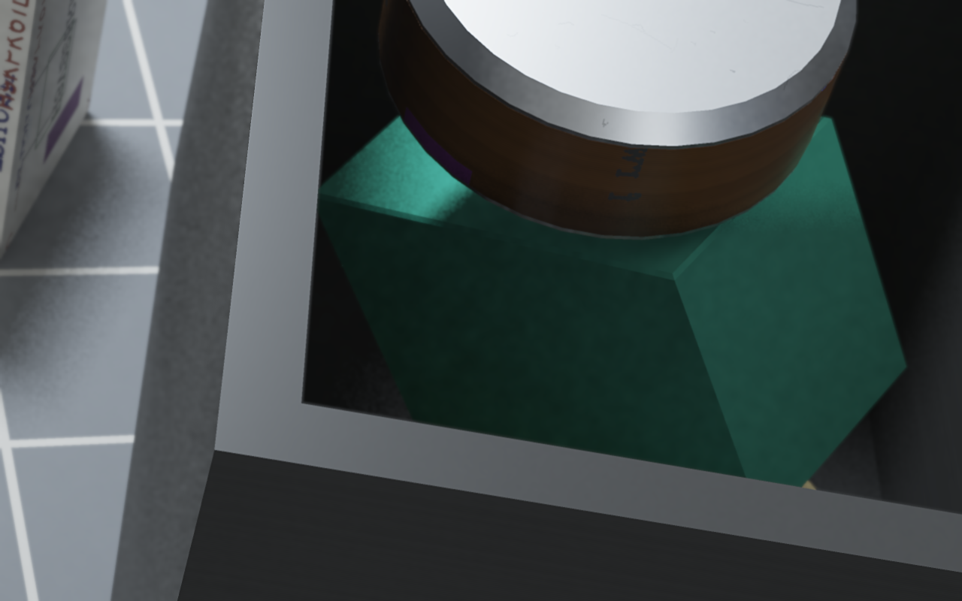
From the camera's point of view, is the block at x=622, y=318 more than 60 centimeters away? No
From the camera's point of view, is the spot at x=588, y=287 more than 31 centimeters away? Yes
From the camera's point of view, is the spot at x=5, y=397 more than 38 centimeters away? Yes
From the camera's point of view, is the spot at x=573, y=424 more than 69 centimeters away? No
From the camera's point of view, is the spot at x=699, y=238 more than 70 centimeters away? No
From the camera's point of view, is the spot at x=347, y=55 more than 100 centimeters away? No
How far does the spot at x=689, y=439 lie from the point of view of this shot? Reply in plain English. Its depth is about 47.5 centimeters.
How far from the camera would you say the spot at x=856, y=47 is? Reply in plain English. Looks like 61.3 centimeters.
